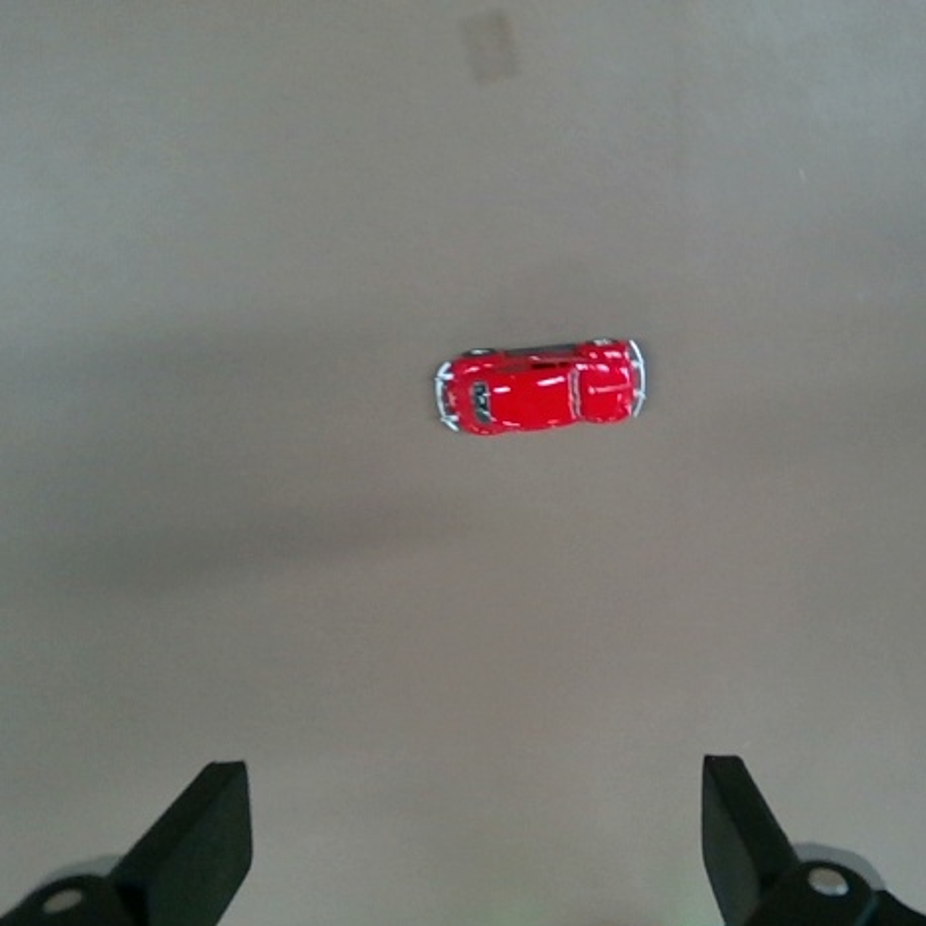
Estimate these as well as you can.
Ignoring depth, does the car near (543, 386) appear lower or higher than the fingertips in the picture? Higher
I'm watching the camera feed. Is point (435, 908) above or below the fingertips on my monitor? Below
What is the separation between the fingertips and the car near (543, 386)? Around 10.9 in
